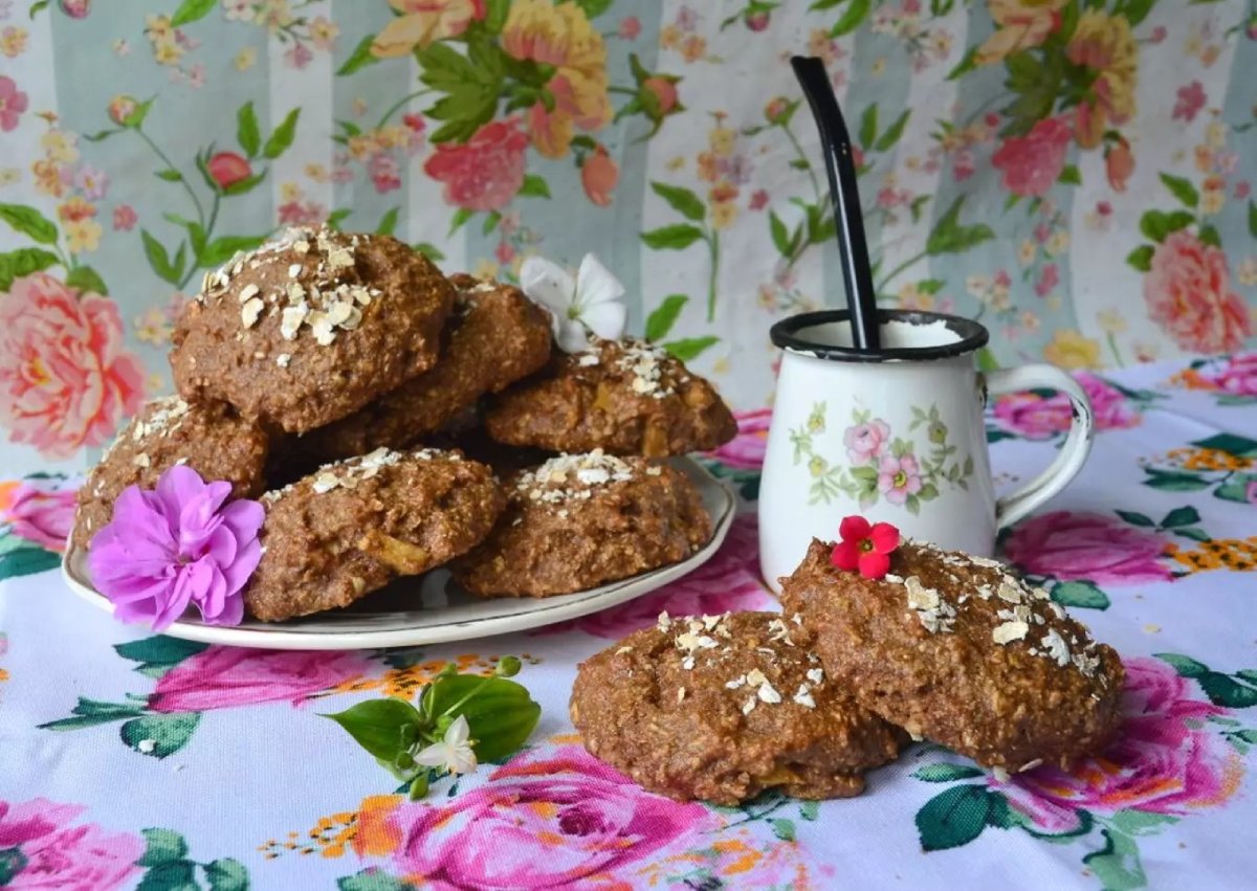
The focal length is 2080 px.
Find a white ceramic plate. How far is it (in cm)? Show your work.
Location: (434, 600)
Opposite edges: (71, 589), (715, 550)
Size in pixels = sqrt((715 - 71)^2 + (589 - 550)^2) = 645 px
True size ≈ 19.4 cm
Depth = focal length * true size / size in pixels = 2080 * 19.4 / 645 = 62.6 cm
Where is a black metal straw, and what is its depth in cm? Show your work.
Location: (842, 199)
Opposite edges: (815, 58), (873, 352)
Size in pixels = sqrt((873 - 815)^2 + (352 - 58)^2) = 300 px
True size ≈ 9.6 cm
Depth = focal length * true size / size in pixels = 2080 * 9.6 / 300 = 66.6 cm
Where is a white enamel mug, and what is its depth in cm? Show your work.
Location: (895, 435)
Opposite edges: (767, 450), (1088, 415)
Size in pixels = sqrt((1088 - 767)^2 + (450 - 415)^2) = 323 px
True size ≈ 10.1 cm
Depth = focal length * true size / size in pixels = 2080 * 10.1 / 323 = 65.0 cm
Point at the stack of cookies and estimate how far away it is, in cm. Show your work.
Location: (415, 430)
Opposite edges: (149, 405), (691, 485)
Size in pixels = sqrt((691 - 149)^2 + (485 - 405)^2) = 548 px
True size ≈ 17.0 cm
Depth = focal length * true size / size in pixels = 2080 * 17.0 / 548 = 64.5 cm
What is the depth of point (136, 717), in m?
0.600
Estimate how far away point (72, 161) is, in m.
0.879
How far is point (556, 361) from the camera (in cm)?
69.1
